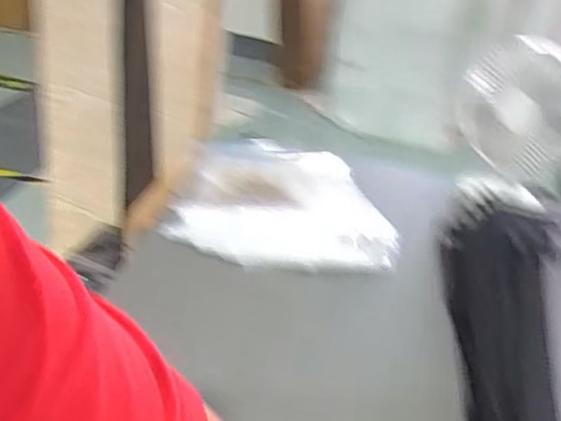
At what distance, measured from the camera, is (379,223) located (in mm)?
815

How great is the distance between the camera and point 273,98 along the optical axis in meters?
2.750

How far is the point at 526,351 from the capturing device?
569mm

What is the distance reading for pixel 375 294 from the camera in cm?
68.9

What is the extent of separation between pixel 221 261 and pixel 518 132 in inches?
18.25

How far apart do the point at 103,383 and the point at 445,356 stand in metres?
0.469

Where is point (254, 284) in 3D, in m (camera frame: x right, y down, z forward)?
(-0.031, 0.088, 0.683)

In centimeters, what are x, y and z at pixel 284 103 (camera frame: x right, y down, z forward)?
(2.0, -50.4, 273.0)

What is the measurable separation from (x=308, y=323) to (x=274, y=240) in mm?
129

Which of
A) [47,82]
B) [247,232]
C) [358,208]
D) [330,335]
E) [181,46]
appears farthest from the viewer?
[47,82]

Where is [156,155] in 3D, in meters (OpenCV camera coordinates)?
(-0.213, -0.094, 0.992)

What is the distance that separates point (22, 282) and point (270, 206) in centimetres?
60.6

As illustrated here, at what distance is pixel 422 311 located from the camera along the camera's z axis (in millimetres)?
663

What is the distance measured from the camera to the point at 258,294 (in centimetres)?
67.5

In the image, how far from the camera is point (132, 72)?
38.38 inches

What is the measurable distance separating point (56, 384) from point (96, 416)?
2.4 centimetres

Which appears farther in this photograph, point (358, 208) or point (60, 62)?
point (60, 62)

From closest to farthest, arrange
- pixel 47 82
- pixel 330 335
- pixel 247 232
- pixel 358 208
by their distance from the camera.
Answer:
pixel 330 335 < pixel 247 232 < pixel 358 208 < pixel 47 82

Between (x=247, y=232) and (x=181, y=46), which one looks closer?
(x=247, y=232)

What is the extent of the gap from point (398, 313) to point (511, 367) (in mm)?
137

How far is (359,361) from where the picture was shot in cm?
63.0

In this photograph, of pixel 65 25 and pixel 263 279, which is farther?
pixel 65 25

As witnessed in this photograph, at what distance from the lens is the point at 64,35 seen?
96.3cm
